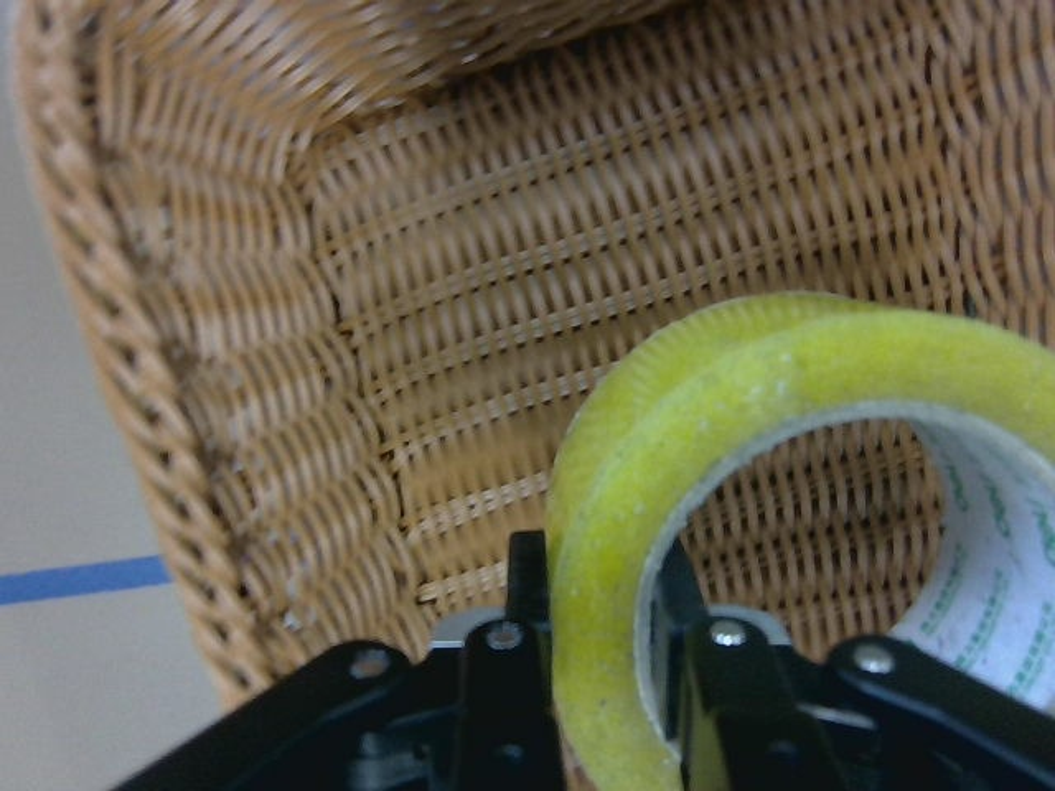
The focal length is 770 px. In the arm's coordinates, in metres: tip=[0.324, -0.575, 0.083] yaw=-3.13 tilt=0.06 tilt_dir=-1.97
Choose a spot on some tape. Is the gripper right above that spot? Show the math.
Tape: pixel (755, 371)
Spot straight below the gripper: (596, 579)
Gap right in the image ≈ 0.024 m
Gap up in the image ≈ 0.047 m
Image right, in the arm's axes = (cos(yaw), sin(yaw)) = (cos(-3.13), sin(-3.13)) = (-1.000, -0.012)
Image up, in the arm's axes = (-sin(yaw), cos(yaw)) = (0.012, -1.000)
Move = gap right × image right + gap up × image up = 0.024 × (-1.000, -0.012) + 0.047 × (0.012, -1.000) = (-0.023, -0.047) m
New position = tip + move = (0.324, -0.575) + (-0.023, -0.047) = (0.301, -0.622) m
Distance to move = √((-0.023)² + (-0.047)²) = 0.052 m
Lined up (within 0.02 m)? 0.052 ≥ 0.02, so no
